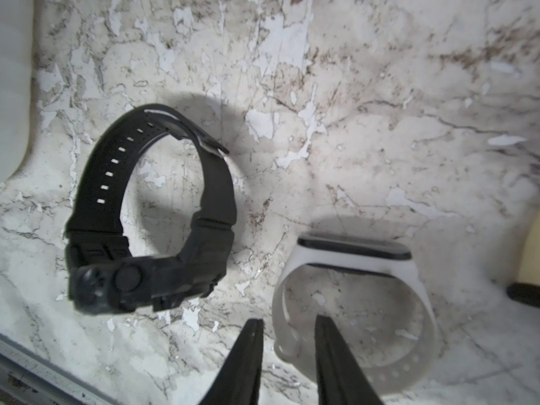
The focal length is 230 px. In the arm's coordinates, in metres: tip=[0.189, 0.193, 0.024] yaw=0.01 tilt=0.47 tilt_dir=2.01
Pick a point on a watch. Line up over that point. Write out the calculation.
Watch: at (116, 281)
Spot straight below the gripper: (291, 308)
Offset right in the image ~ -0.051 m
Offset up in the image ~ 0.028 m
Image right, in the arm's axes = (cos(yaw), sin(yaw)) = (cos(0.01), sin(0.01)) = (1.000, 0.010)
Image up, in the arm's axes = (-sin(yaw), cos(yaw)) = (-0.010, 1.000)
Move = offset right * image right + offset up * image up = -0.051 * (1.000, 0.010) + 0.028 * (-0.010, 1.000) = (-0.051, 0.027) m
Goal = tip + move = (0.189, 0.193) + (-0.051, 0.027) = (0.138, 0.220) m
Length of the move = sqrt((-0.051)**2 + 0.027**2) = 0.058 m
Lined up already (within 0.02 m)? 0.058 >= 0.02, so no
